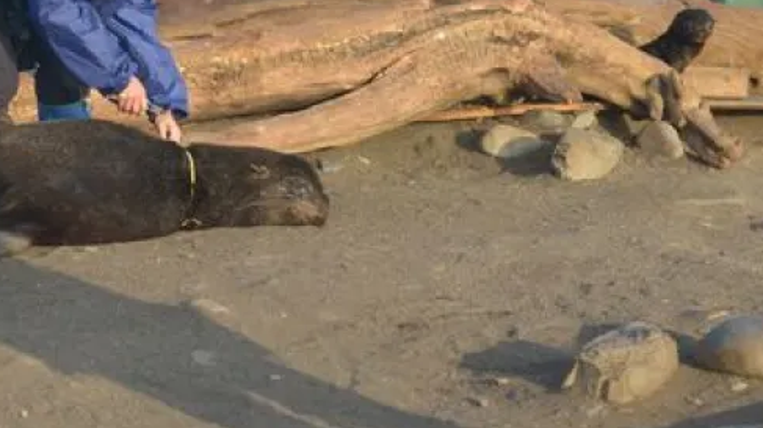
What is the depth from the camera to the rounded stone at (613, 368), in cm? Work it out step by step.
Opposite edges: (571, 365), (679, 365)
True size parallel to the image plane: about 30.9 cm
Apparent size = 679 - 571 = 108 px
Focal length: about 1850 px
Depth = focal length * true size / apparent size = 1850 * 30.9 / 108 = 529.3 cm
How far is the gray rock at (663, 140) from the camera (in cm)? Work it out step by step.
Opposite edges: (635, 142), (683, 142)
True size parallel to the image plane: about 22.4 cm
Apparent size = 683 - 635 = 48 px
Depth = focal length * true size / apparent size = 1850 * 22.4 / 48 = 863.3 cm
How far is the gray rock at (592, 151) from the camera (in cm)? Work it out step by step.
Opposite edges: (551, 153), (624, 153)
True size parallel to the image plane: about 32.4 cm
Apparent size = 624 - 551 = 73 px
Depth = focal length * true size / apparent size = 1850 * 32.4 / 73 = 821.1 cm
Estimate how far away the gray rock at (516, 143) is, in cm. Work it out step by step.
Opposite edges: (480, 137), (543, 145)
True size parallel to the image plane: about 29.6 cm
Apparent size = sqrt((543 - 480)^2 + (145 - 137)^2) = 64 px
Depth = focal length * true size / apparent size = 1850 * 29.6 / 64 = 855.6 cm
